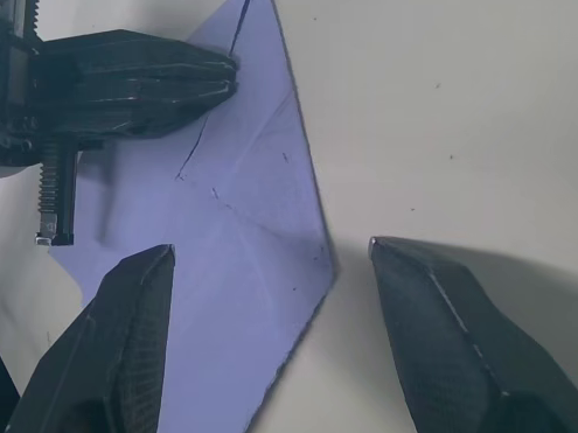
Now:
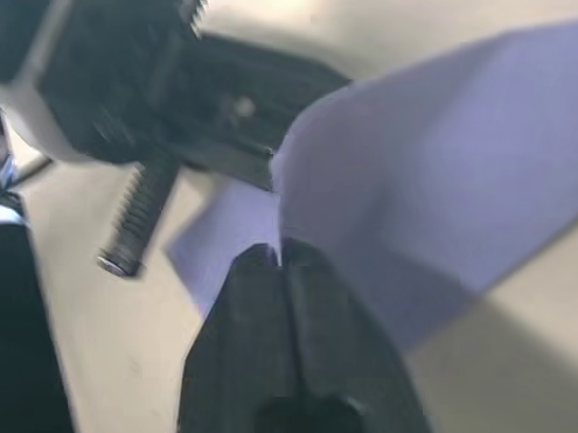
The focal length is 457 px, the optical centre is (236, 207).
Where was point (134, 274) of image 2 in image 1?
[63, 241]
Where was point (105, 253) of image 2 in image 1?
[38, 233]
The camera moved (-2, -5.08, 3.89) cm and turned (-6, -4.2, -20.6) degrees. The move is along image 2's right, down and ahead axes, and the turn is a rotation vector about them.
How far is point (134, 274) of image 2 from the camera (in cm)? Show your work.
Match in image 1: (63, 241)
Lens distortion: small
With the camera's turn undone = (63, 241) rotated by (6, 4.2, 20.6) degrees = (107, 138)
Shift in y = 138 - 274 = -136 px
Pixels from centre = 138 - 207 = -69 px
Depth = (focal length * move down - pixels from centre * move ahead) / shift = (457 * (-5.08) - (-69) * 3.89) / (-136) = (-2321.56 - (-268.41)) / (-136) = -2053.15 / (-136) = 15.1 cm
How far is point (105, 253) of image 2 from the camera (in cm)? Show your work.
Match in image 1: (38, 233)
Lens distortion: small
With the camera's turn undone = (38, 233) rotated by (6, 4.2, 20.6) degrees = (87, 122)
Shift in y = 122 - 253 = -131 px
Pixels from centre = 122 - 207 = -85 px
Depth = (focal length * move down - pixels from centre * move ahead) / shift = (457 * (-5.08) - (-85) * 3.89) / (-131) = (-2321.56 - (-330.65)) / (-131) = -1990.91 / (-131) = 15.2 cm
